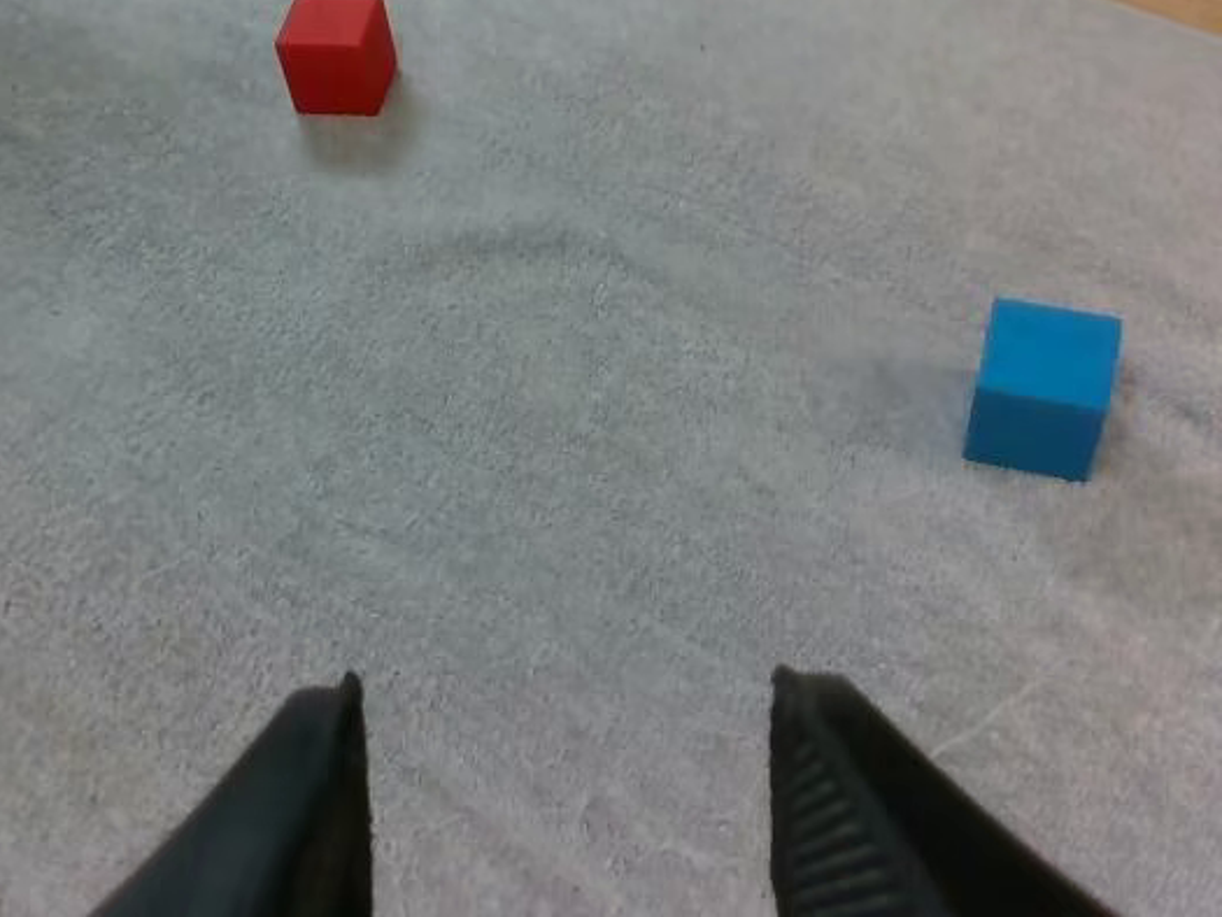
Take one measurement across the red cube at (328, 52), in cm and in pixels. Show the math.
True size ≈ 5.4 cm
Edges: (278, 52), (394, 52)
Apparent size = 394 − 278 = 116 px
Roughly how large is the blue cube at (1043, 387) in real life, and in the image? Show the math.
True size ≈ 5.5 cm
Edges: (1027, 471), (1060, 307)
Apparent size = √((1060 − 1027)² + (471 − 307)²) = 167 px
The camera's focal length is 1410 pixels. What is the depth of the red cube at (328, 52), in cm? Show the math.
Depth = focal length × true size ÷ apparent size = 1410 × 5.4 ÷ 116 = 65.6 cm
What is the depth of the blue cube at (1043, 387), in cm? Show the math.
Depth = focal length × true size ÷ apparent size = 1410 × 5.5 ÷ 167 = 46.4 cm
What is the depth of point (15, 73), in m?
0.687
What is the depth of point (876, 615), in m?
0.447
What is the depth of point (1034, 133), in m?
0.568
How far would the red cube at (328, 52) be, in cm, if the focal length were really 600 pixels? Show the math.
Depth = focal length × true size ÷ apparent size = 600 × 5.4 ÷ 116 = 27.9 cm
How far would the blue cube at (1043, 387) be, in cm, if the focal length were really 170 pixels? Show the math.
Depth = focal length × true size ÷ apparent size = 170 × 5.5 ÷ 167 = 5.6 cm
